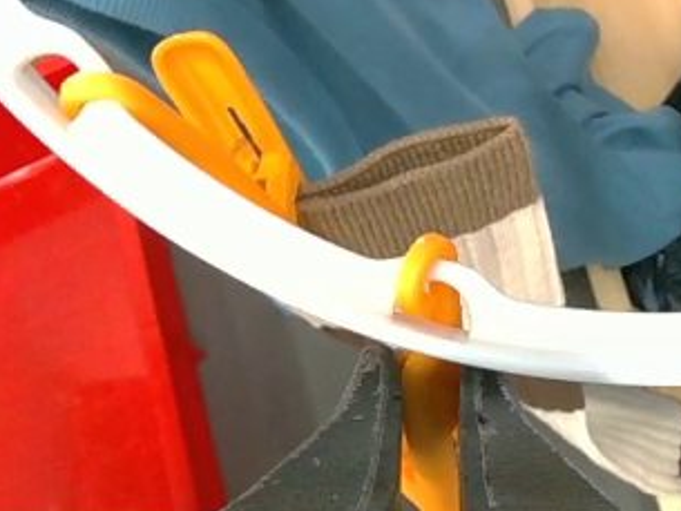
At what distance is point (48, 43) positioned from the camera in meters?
0.128

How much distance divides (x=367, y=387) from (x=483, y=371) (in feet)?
0.061

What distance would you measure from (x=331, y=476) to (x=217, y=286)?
517 mm

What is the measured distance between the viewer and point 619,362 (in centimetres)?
11.6

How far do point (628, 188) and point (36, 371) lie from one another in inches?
16.28

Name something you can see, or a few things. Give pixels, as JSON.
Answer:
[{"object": "orange peg", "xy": [432, 489]}]

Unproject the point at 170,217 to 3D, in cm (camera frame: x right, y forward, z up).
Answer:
(-2.3, 12.3, 0.5)

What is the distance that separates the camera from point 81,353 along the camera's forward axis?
2.026ft

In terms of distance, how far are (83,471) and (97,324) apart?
9.9 cm

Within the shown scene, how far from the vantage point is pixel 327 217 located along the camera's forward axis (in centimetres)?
16.1

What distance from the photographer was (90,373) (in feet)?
1.998

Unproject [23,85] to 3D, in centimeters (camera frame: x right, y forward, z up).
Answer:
(-4.3, 12.6, 2.3)

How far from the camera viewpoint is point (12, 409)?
62.1 cm

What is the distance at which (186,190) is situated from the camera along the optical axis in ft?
0.398

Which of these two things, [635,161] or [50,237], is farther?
[50,237]

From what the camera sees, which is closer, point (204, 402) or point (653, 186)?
point (653, 186)

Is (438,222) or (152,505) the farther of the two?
(152,505)

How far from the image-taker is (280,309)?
58.1 centimetres
